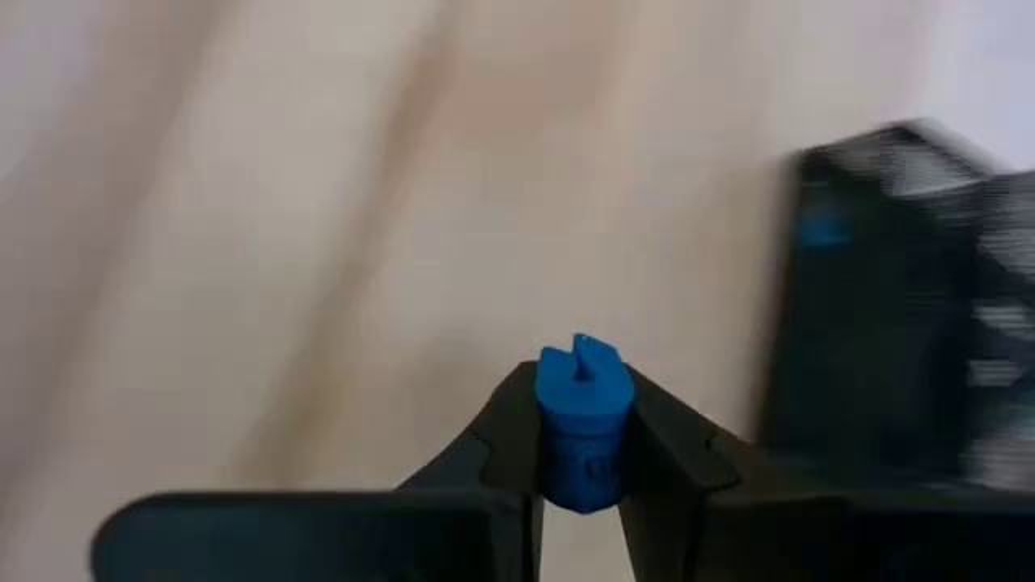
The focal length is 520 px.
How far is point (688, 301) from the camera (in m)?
0.168
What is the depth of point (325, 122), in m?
0.126
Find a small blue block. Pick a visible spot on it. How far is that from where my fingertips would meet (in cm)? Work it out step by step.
Where the fingertips would meet: pixel (570, 382), depth ≈ 10.9 cm
Small blue block: pixel (578, 424), depth ≈ 7.7 cm
Forward = object depth − fingertip depth = 7.7 − 10.9 = -3.2 cm
Right of the fingertips ≈ -0.2 cm
Down from the fingertips ≈ 0.1 cm
Distance = √(forward² + right² + down²) = √((-3.2)² + (-0.2)² + 0.1²) = 3.2 cm
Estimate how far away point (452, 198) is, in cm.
14.2
